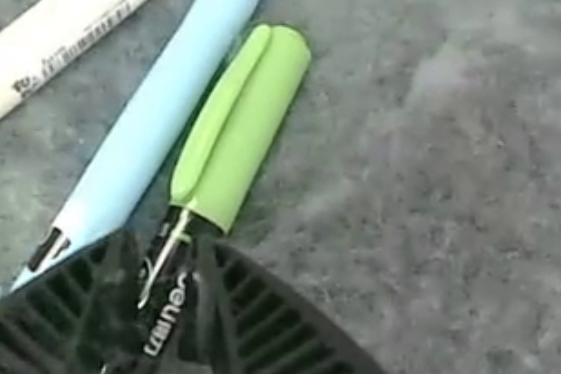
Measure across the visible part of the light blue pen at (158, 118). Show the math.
True size ≈ 1.1 cm
Opposite edges: (131, 101), (181, 132)
Size in the image = √((181 - 131)² + (132 - 101)²) = 59 px
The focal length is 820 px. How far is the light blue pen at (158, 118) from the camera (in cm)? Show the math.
Distance from the camera = focal length × true size / size in the image = 820 × 1.1 / 59 = 15.3 cm
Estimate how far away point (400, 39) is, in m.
0.170
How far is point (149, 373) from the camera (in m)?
0.142
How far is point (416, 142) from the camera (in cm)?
16.5
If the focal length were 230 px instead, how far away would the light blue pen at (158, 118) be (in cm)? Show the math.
Distance from the camera = focal length × true size / size in the image = 230 × 1.1 / 59 = 4.3 cm
